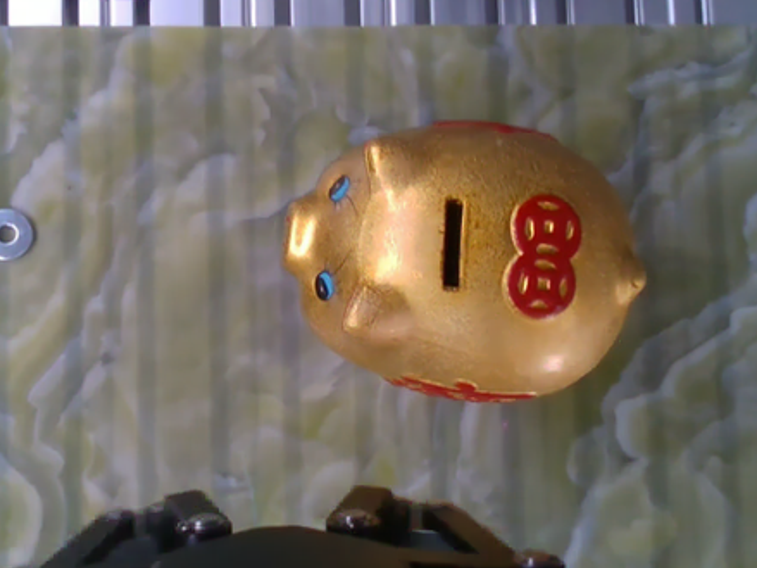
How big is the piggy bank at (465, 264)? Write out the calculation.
Physical size ≈ 14.9 cm
Edge pixels: (301, 305), (628, 224)
Size in pixels = √((628 − 301)² + (305 − 224)²) = 337 px
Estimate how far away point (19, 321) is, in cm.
43.0
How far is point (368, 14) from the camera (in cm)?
44.5
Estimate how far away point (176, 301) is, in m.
0.432
